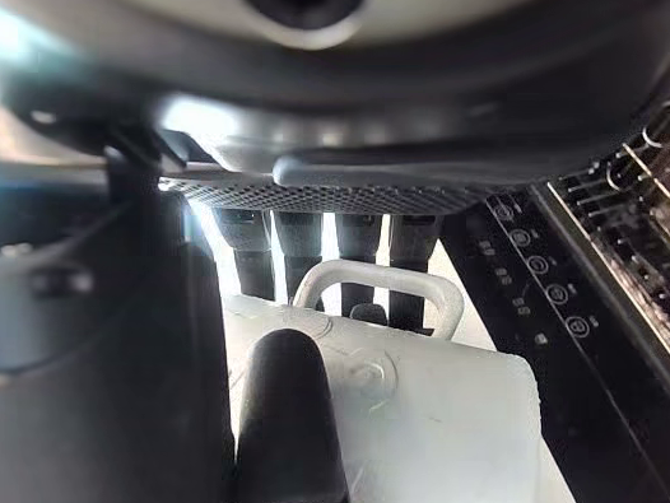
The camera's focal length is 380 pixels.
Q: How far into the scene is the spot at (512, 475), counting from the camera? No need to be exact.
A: 9 centimeters
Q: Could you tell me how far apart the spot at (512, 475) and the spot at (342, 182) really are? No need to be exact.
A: 8 centimeters
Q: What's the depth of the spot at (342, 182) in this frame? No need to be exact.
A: 7 centimeters
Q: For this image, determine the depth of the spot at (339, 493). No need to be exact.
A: 7 centimeters
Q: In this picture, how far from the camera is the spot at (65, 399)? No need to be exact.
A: 4 centimeters
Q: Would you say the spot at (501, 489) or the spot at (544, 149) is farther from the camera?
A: the spot at (501, 489)
